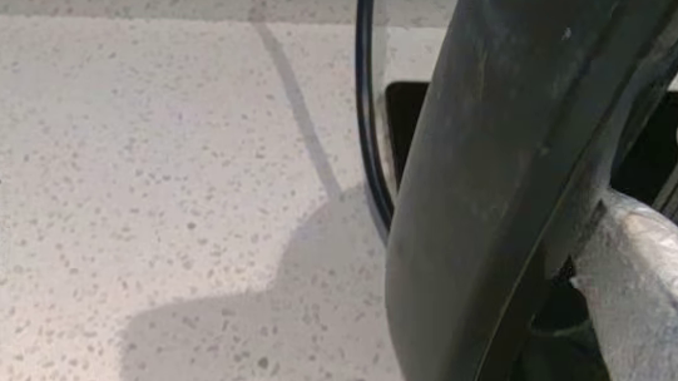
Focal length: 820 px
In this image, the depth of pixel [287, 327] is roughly 0.314 meters.
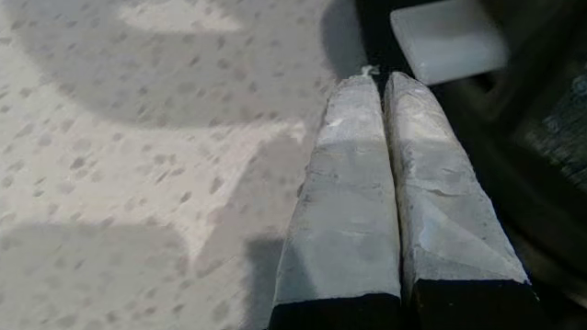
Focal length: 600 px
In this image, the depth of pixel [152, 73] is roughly 0.182 meters.
